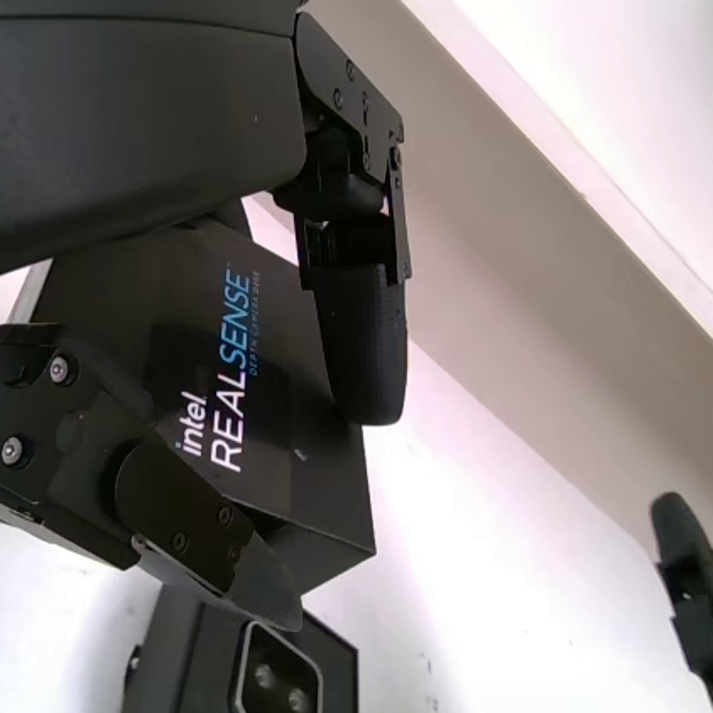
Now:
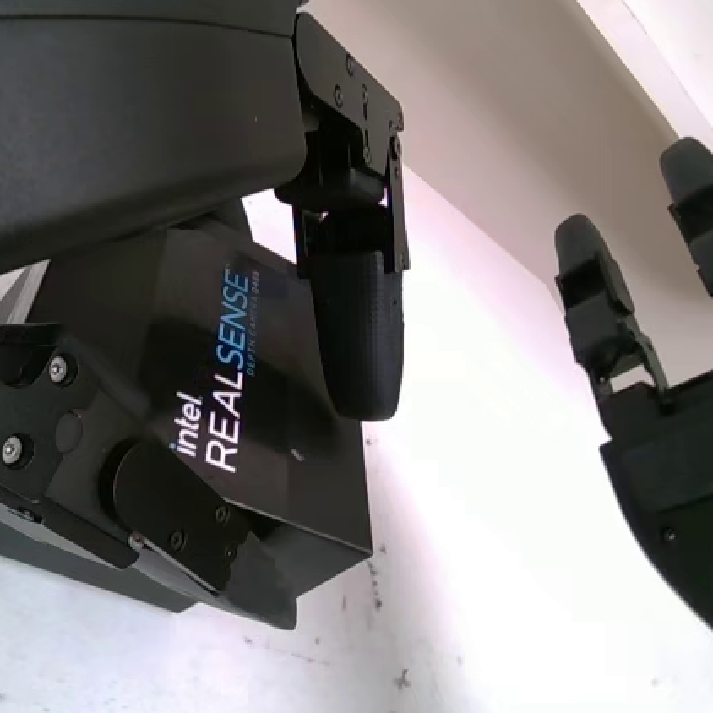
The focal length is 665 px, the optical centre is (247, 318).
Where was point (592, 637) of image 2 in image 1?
out of view
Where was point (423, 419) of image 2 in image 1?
[502, 692]
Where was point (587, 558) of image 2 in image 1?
out of view
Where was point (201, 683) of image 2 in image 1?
out of view
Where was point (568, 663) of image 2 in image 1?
out of view
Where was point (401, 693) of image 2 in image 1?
out of view
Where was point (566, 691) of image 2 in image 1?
out of view
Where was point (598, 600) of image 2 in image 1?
out of view
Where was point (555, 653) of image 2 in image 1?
out of view
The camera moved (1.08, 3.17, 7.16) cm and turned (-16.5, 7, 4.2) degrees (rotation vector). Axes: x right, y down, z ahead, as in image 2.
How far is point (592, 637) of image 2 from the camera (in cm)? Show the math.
In image 1: out of view, so can't triangulate
Depth ≈ 37.8 cm
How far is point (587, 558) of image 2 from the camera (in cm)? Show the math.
In image 1: out of view, so can't triangulate
Depth ≈ 42.4 cm
